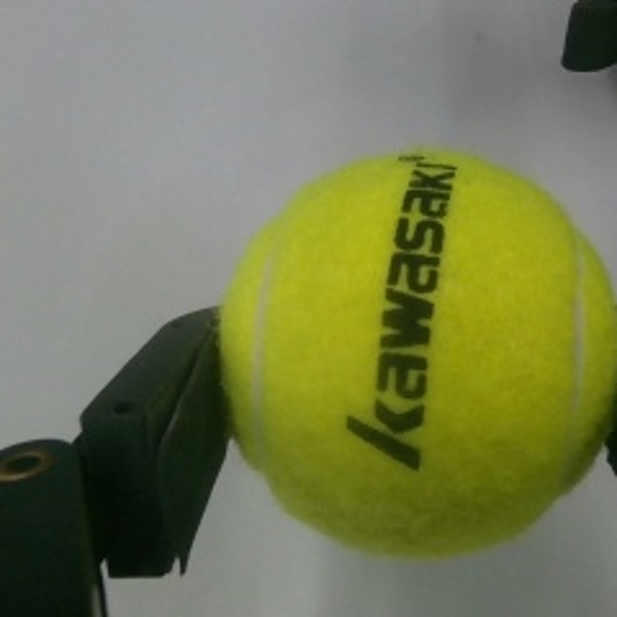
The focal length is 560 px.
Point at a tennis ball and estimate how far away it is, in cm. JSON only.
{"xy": [420, 327], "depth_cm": 5.8}
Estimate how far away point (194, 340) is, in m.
0.08
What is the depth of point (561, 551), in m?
0.18
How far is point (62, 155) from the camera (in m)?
0.25
